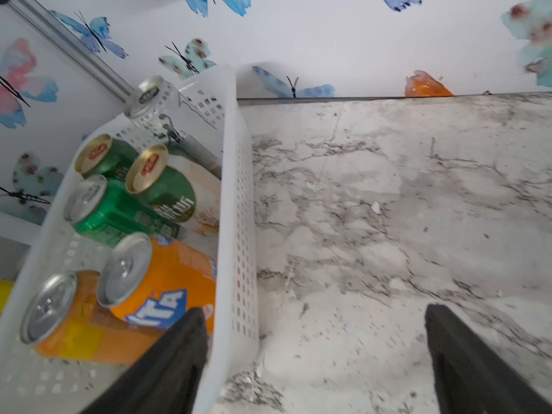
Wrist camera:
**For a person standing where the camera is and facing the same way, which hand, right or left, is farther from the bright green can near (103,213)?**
Right

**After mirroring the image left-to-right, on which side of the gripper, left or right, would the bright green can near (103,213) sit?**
Right

